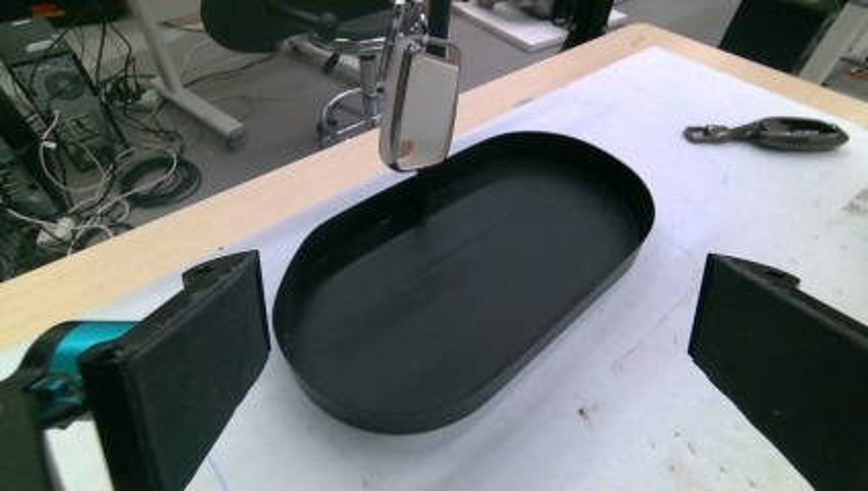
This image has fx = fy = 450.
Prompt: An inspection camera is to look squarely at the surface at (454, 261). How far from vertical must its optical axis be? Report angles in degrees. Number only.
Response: 1

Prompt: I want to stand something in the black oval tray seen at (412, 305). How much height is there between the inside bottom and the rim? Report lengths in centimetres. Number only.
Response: 2.5

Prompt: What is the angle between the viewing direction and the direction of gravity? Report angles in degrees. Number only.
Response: 43

